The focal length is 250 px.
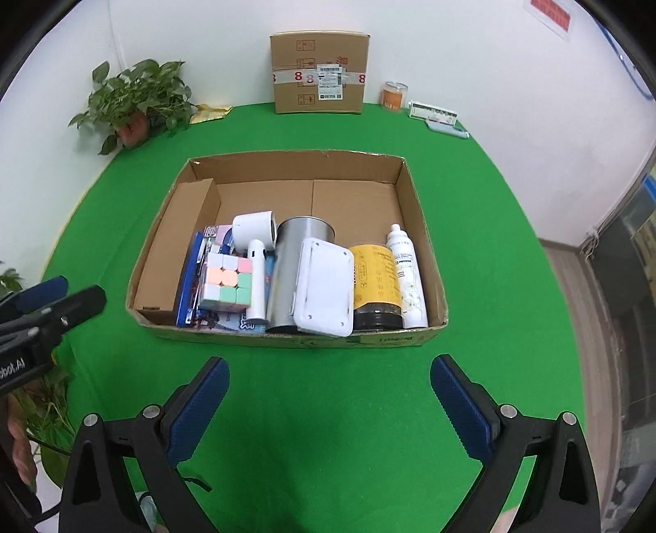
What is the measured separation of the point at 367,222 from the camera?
0.359 m

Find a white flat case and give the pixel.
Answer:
(326,287)

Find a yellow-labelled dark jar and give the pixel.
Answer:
(377,283)

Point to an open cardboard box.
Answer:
[287, 338]

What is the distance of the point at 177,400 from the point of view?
0.065 metres

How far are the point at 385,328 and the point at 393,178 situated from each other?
277mm

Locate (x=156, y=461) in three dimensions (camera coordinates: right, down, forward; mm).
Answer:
(-46, 48, 42)

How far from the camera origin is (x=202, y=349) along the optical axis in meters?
0.256

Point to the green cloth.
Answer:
[328,431]

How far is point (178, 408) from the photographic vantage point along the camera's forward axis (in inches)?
2.46

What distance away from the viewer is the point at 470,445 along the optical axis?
0.209 ft

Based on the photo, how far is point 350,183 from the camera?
1.328 feet

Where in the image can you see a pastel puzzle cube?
[228,285]

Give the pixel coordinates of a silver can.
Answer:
(289,263)

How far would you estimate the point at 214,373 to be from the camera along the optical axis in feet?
0.277

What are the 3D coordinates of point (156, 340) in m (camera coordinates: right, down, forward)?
(-0.211, 0.077, 0.254)

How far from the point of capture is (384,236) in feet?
1.137
